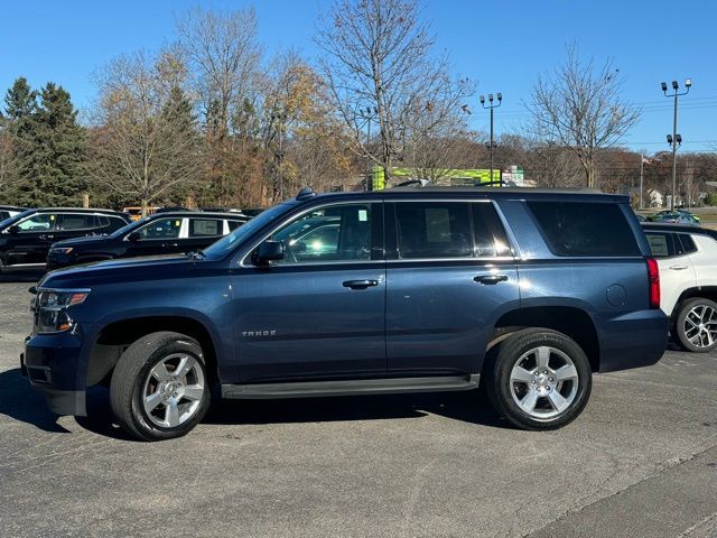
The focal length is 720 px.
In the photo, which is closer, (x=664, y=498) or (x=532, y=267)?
(x=664, y=498)

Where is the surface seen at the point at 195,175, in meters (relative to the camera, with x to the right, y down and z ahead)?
(-8.54, -4.90, 37.72)

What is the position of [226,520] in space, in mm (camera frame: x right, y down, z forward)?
(-740, 1413, 4047)

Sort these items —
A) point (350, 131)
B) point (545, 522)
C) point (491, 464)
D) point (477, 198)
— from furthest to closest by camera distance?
1. point (350, 131)
2. point (477, 198)
3. point (491, 464)
4. point (545, 522)

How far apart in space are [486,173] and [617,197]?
1290 inches

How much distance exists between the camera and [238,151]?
47.5m

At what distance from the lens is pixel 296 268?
214 inches

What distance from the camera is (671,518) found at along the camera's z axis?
4.10 m

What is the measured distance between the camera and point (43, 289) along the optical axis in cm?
540

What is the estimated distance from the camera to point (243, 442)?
5.43m

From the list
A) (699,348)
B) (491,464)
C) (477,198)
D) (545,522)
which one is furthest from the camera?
(699,348)

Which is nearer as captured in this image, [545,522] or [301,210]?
[545,522]

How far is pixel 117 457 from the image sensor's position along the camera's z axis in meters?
5.05

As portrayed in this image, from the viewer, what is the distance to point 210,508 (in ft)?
13.8

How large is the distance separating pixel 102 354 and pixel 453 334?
2.66m

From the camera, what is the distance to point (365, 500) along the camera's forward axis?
4332mm

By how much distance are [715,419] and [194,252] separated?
4.59 m

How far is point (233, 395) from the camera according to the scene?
17.5 feet

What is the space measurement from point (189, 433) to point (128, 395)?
0.67m

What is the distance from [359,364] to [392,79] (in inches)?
536

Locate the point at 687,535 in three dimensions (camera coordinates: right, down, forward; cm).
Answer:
(177, 143, 388)

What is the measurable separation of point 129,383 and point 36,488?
95 cm

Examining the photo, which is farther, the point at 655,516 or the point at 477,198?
the point at 477,198
